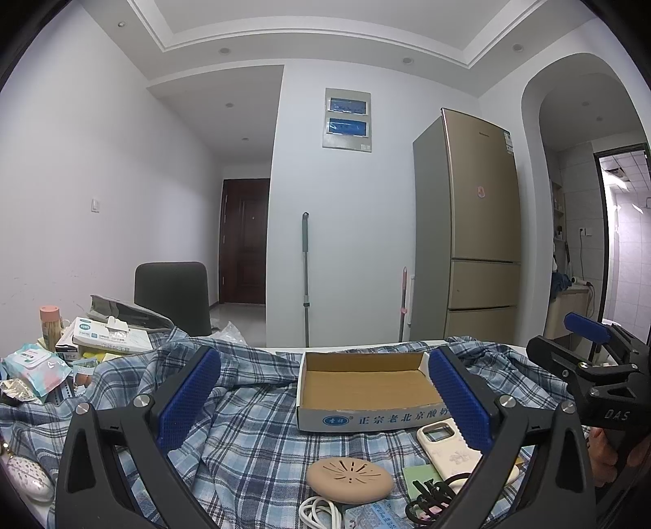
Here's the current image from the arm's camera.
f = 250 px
Camera-to-pixel (259, 167) range? Round it.
=> approximately 392 centimetres
Estimate how far pixel (434, 285) lies from pixel (409, 79) in the physical scene. Round it.
=> approximately 164 centimetres
depth of pixel (250, 161)
Round it.
=> approximately 386 centimetres
I want to know how far pixel (434, 285) is from the camera. Round it.
=> approximately 129 centimetres
Given 200 centimetres, is pixel (281, 210) nearer the camera than that?
=> yes
What's the range from the camera to pixel (162, 102)? Round it.
=> approximately 163 centimetres
is pixel (163, 212) closer than 100 centimetres to the camera
=> no
